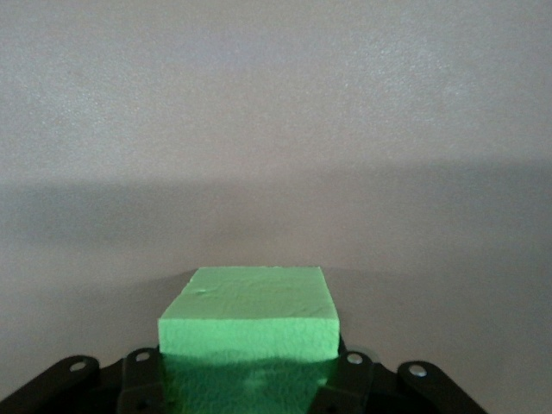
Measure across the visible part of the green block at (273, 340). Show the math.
True size ≈ 6.0 cm
Endpoints: (159, 340), (338, 340)
Apparent size = 338 - 159 = 179 px
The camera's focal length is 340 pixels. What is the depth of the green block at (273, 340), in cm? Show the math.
Depth = focal length · true size / apparent size = 340 · 6.0 / 179 = 11.4 cm
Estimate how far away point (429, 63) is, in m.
0.15
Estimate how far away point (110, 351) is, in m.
0.17
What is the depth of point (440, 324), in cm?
17.2
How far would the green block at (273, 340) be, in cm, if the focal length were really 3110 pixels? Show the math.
Depth = focal length · true size / apparent size = 3110 · 6.0 / 179 = 104.2 cm
